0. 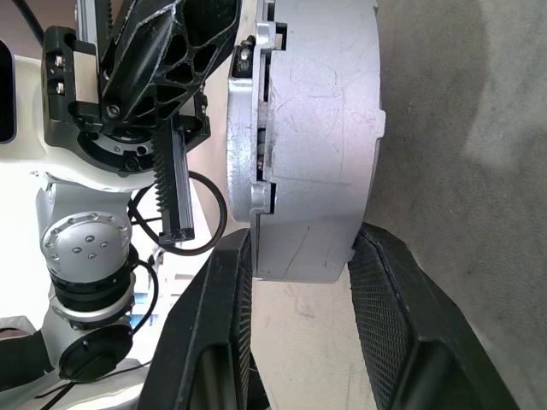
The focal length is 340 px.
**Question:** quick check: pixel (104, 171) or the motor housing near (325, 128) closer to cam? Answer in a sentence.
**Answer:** Weighing pixel (104, 171) against the motor housing near (325, 128) for camera distance, the nearer is the motor housing near (325, 128).

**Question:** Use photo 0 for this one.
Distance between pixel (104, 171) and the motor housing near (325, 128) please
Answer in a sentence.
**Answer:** The straight-line distance between pixel (104, 171) and the motor housing near (325, 128) is 9.7 cm.

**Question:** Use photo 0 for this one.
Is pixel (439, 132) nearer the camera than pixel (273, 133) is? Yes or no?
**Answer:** No

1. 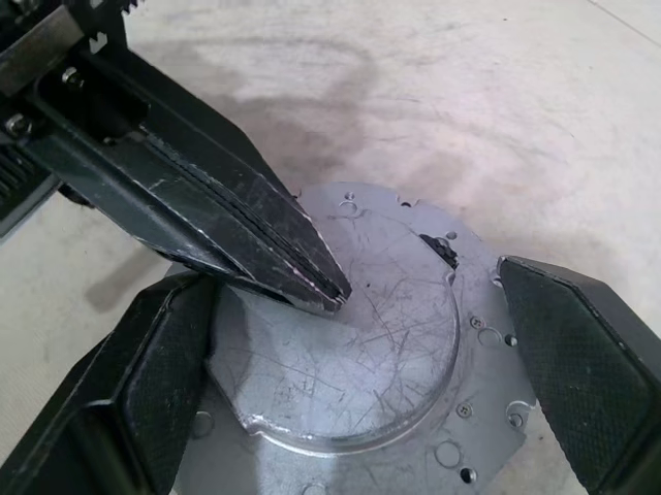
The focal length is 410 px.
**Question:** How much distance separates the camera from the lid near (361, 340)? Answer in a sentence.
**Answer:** The lid near (361, 340) appears at a camera distance of 8.6 cm.

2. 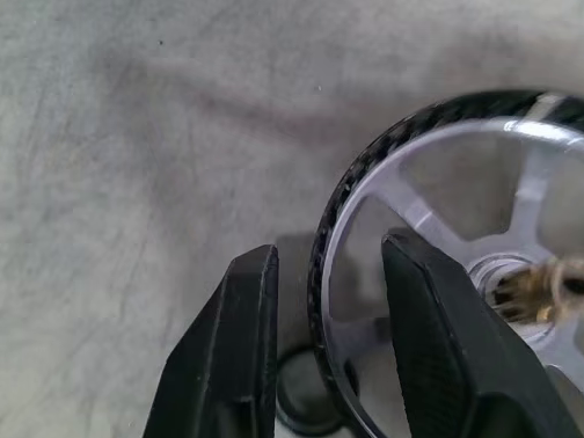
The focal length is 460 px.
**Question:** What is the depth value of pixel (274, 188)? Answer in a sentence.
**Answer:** The distance between the lens and pixel (274, 188) is 12.7 cm.

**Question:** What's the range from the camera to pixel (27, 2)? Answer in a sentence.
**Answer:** The depth of pixel (27, 2) is 14.6 cm.

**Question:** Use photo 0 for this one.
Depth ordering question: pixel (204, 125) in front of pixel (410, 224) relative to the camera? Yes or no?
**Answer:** No

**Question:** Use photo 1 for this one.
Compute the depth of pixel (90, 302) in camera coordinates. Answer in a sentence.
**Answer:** Along the camera's viewing axis, pixel (90, 302) is 13.1 cm out.

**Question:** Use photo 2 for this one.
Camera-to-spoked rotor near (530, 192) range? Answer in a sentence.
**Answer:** The depth at the spoked rotor near (530, 192) is 11.4 cm.

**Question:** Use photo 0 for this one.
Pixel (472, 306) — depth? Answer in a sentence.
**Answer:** The range from the camera to pixel (472, 306) is 8.7 cm.

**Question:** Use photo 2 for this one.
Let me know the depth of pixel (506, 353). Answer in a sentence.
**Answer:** From the look of it, pixel (506, 353) is 6.1 cm from the camera.

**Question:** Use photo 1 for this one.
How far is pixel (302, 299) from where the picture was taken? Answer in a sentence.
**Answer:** Pixel (302, 299) appears at a camera distance of 8.1 cm.

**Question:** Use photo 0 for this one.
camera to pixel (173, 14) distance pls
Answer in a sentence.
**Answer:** The camera is separated from pixel (173, 14) by 7.8 cm.

